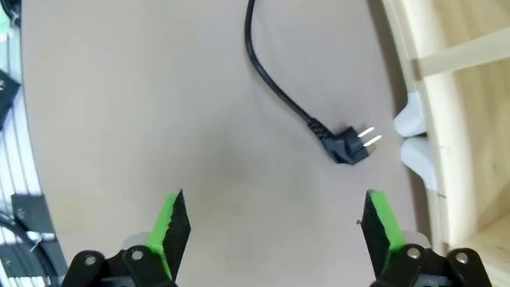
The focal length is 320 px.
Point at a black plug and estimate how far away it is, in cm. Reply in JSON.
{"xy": [349, 147], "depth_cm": 30.2}
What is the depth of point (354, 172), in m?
0.332
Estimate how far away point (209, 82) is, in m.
0.316
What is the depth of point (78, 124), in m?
0.293
